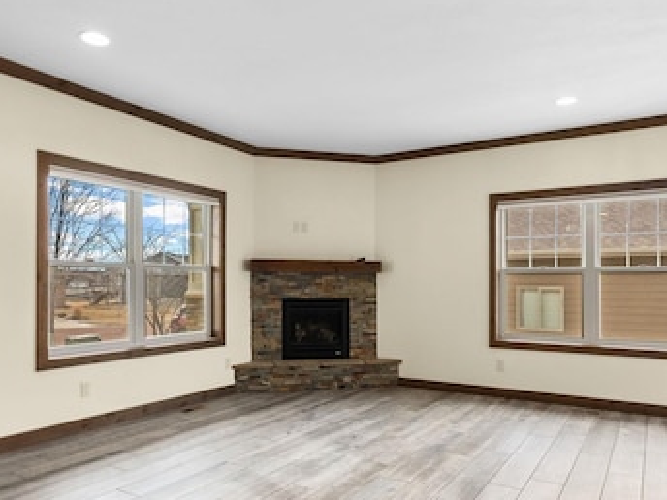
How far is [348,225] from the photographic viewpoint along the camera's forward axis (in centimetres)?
640

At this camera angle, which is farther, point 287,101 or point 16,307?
point 287,101

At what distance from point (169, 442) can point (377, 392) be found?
99.1 inches

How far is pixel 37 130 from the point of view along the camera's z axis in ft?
13.5

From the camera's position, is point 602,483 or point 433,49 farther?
point 433,49

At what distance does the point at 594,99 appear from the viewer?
14.8ft

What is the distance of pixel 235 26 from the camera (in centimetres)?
342

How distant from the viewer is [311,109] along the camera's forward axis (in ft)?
16.1

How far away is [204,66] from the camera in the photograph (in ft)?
13.2

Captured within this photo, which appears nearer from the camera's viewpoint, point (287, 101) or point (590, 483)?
point (590, 483)

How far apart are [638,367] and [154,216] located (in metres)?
4.80

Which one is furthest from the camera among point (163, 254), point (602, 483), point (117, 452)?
point (163, 254)

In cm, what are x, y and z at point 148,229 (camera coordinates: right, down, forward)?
(-175, -16, 510)

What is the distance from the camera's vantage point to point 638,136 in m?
4.98

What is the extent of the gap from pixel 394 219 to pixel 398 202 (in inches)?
8.2

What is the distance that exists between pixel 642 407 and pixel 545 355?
0.98 m

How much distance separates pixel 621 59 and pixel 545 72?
1.63 feet

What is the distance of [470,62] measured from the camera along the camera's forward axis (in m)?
3.88

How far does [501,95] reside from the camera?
14.7 feet

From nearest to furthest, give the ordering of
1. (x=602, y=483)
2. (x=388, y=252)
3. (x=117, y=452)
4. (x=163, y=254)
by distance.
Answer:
(x=602, y=483) → (x=117, y=452) → (x=163, y=254) → (x=388, y=252)

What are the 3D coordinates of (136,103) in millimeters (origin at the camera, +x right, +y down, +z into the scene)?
(-1700, -1235, 4796)

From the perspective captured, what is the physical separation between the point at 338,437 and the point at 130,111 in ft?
10.8

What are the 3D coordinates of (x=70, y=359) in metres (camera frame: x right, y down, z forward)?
(-2.10, 0.89, 4.19)
